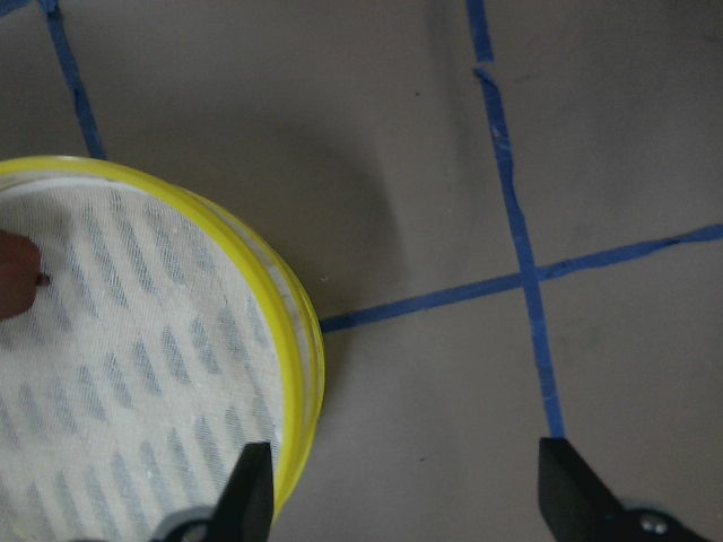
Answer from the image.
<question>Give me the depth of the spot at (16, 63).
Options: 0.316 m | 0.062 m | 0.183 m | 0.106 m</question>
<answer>0.316 m</answer>
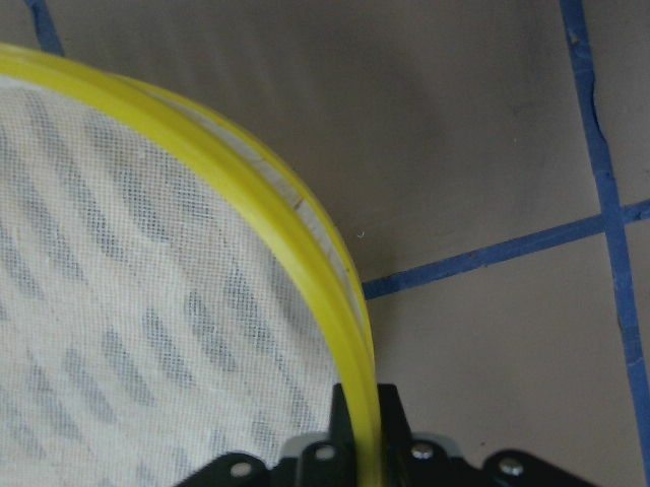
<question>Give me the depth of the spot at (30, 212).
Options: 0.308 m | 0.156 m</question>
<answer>0.156 m</answer>
